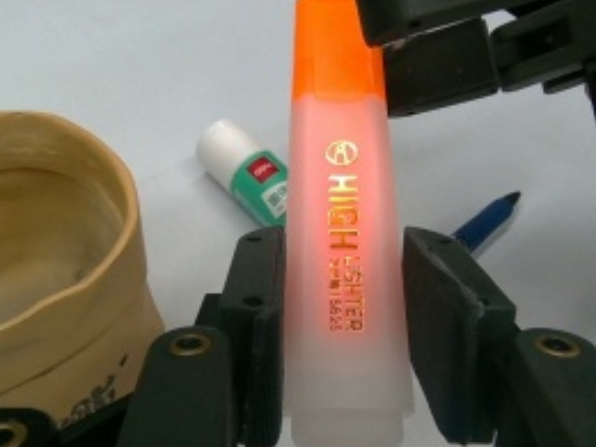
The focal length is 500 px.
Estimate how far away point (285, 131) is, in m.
0.257
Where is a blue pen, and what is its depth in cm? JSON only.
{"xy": [489, 218], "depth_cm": 22.8}
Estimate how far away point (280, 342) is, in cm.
8.1
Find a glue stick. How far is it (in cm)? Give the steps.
Position in the image: (244, 166)
Endpoints: (230, 190), (269, 152)
Size in the image = √((269 − 230)² + (190 − 152)²) = 54 px
Physical size ≈ 2.3 cm
Distance = focal length × physical size ÷ size in the image = 500 × 2.3 ÷ 54 = 21.3 cm
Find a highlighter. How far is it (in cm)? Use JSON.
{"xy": [347, 400], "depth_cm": 8.4}
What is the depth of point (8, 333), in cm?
9.5
